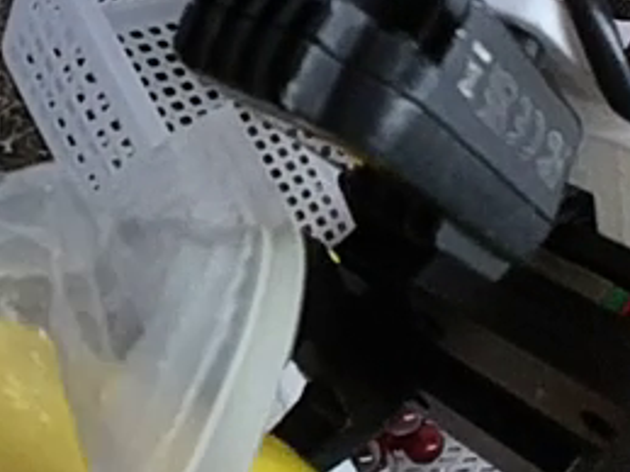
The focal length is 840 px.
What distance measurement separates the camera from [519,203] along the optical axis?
102mm

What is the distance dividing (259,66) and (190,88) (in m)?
0.395

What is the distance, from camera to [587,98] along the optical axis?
0.112 meters

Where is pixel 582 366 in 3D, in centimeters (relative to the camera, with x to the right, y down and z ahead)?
(4.3, 2.1, 12.9)

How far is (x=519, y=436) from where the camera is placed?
17.3 centimetres

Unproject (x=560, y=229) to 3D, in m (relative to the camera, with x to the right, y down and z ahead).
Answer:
(0.044, 0.000, 0.147)

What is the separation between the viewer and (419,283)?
15.1 centimetres

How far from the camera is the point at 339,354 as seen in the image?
181 millimetres

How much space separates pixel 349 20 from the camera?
79 millimetres

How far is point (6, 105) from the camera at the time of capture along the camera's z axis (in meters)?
0.375

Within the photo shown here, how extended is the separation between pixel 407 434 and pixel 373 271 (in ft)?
0.789

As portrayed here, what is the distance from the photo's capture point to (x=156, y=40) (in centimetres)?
46.0

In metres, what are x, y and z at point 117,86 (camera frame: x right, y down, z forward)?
(-0.070, -0.053, 0.290)

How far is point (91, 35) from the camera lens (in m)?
0.288
